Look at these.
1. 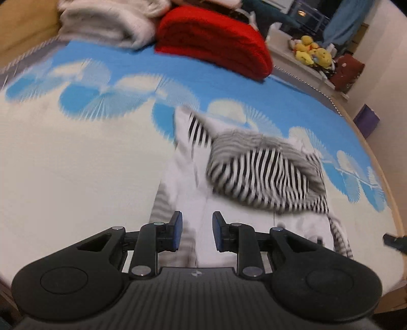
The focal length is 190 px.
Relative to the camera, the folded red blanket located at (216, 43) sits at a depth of 68.2 cm.
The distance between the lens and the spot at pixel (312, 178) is 42.3 cm.
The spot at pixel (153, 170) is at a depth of 35.7 cm.
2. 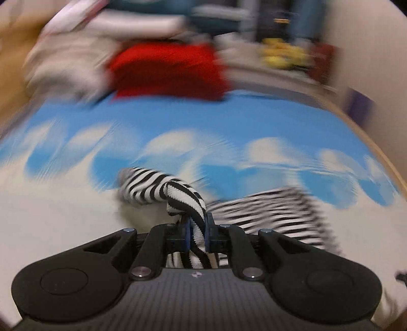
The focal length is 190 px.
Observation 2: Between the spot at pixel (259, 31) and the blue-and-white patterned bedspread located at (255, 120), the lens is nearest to the blue-and-white patterned bedspread located at (255, 120).
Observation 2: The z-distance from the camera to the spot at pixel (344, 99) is 106.8 cm.
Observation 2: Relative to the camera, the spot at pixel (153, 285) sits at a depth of 5.3 cm.
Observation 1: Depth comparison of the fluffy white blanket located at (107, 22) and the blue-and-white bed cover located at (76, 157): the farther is the fluffy white blanket.
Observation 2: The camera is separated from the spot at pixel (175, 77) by 76.2 cm.
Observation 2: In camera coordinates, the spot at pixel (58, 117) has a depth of 67.0 cm.
